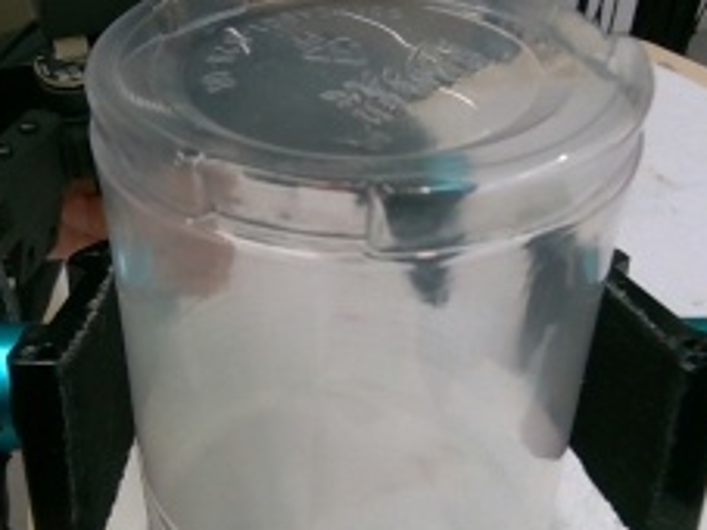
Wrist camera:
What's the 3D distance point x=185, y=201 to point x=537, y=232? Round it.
Around 0.03 m.

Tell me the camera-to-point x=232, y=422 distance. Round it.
Around 0.08 m.

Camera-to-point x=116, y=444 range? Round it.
Around 0.09 m.

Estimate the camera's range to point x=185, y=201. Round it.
Around 0.06 m.

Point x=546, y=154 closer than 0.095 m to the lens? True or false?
True.

